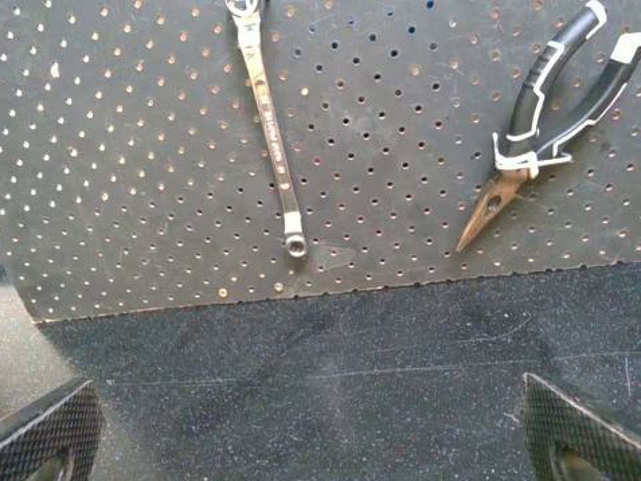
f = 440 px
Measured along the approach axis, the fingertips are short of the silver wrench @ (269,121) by 243 millimetres.
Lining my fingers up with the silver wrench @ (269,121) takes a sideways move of 38 millimetres left.
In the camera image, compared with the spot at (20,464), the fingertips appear higher.
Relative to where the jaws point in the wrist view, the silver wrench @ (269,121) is 13 millimetres up.
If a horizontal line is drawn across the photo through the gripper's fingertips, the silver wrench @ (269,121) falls above it.
